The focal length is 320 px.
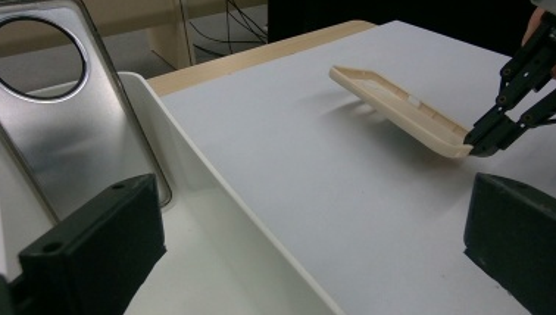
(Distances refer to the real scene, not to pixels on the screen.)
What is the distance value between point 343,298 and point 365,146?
0.171 m

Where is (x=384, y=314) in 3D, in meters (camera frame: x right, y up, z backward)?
(0.070, -0.102, -0.204)

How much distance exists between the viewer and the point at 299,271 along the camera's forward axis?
124 millimetres

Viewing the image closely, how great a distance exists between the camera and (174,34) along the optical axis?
5.586 ft

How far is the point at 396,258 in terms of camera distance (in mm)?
235

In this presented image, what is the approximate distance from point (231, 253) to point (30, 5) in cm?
20.5

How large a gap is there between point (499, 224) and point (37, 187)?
0.257m

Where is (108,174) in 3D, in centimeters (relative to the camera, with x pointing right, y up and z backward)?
(-12.7, -1.3, -24.2)

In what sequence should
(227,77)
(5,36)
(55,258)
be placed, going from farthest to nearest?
(5,36), (227,77), (55,258)

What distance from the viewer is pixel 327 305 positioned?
11.5 cm

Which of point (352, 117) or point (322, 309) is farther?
point (352, 117)

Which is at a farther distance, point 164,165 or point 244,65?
point 244,65

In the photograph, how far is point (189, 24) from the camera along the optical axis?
163.8 cm

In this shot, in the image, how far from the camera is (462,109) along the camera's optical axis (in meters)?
0.396

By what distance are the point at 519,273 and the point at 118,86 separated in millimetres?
258

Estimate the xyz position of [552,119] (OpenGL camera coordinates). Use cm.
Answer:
(20.8, 2.8, -23.3)

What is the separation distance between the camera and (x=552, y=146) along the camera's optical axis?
341 mm

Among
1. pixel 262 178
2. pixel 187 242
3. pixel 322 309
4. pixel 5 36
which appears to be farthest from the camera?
pixel 5 36

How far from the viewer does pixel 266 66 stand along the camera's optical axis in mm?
475

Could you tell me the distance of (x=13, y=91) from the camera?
8.22 inches

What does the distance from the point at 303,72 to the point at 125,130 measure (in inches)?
11.12

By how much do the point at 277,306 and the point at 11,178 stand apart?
0.172 metres

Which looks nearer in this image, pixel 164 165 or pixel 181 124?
pixel 164 165
